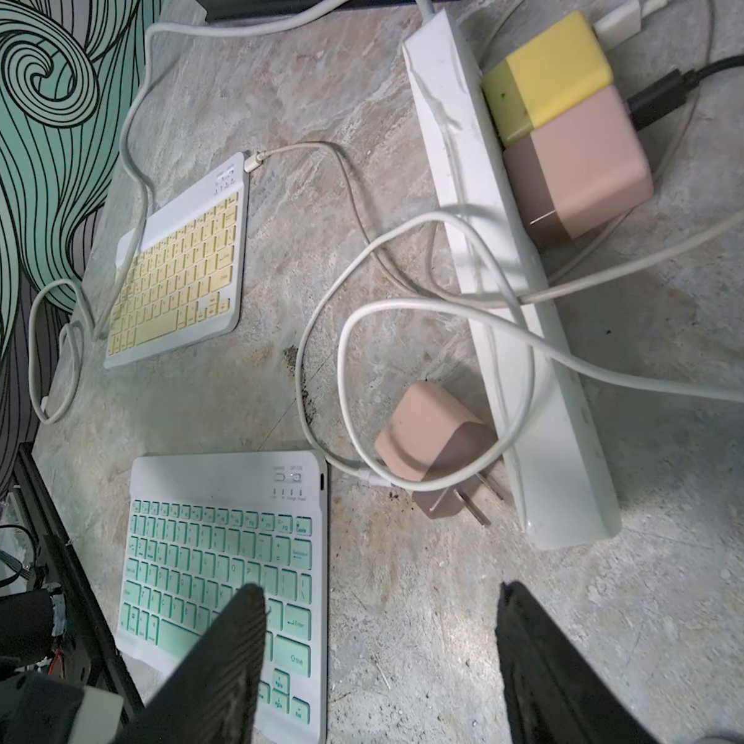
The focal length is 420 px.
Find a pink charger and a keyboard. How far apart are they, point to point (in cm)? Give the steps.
Pink charger: pixel (578, 166), depth ≈ 15.9 cm
Keyboard: pixel (227, 515), depth ≈ 29.5 cm
Difference in the image plane ≈ 24.8 cm
Depth difference = 29.5 - 15.9 = 13.6 cm
Straight-line distance = sqrt(difference in the image plane^2 + depth difference^2) = sqrt(24.8^2 + 13.6^2) = 28.3 cm
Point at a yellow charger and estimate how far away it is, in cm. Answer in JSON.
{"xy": [557, 68], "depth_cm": 17.2}
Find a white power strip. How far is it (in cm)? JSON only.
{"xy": [562, 484], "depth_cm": 13.1}
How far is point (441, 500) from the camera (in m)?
0.175
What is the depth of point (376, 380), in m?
0.234
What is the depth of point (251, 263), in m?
0.330
